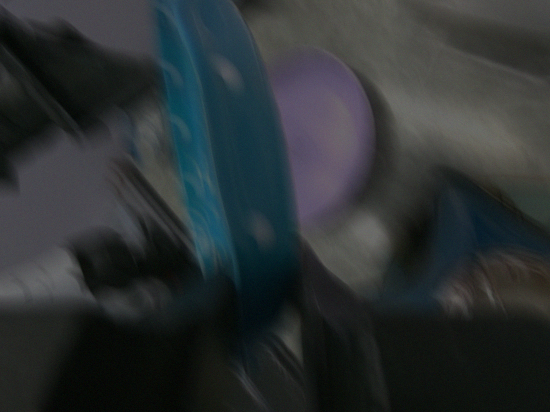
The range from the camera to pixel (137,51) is 0.649 m.
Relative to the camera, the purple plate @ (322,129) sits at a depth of 0.387 m.
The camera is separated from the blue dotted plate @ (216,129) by 0.093 m.
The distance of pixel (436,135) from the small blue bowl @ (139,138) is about 0.498 m.
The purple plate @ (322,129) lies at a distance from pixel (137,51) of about 0.469 m.
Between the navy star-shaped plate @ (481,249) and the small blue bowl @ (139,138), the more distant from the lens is the small blue bowl.
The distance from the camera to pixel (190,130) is 0.222 m.
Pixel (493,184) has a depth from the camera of 0.235 m.
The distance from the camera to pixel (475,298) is 0.244 m.
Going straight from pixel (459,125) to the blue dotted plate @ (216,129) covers 0.269 m.
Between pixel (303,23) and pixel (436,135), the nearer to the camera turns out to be pixel (436,135).
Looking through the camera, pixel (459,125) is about 0.293 m away.
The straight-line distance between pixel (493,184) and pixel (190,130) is 0.212 m.
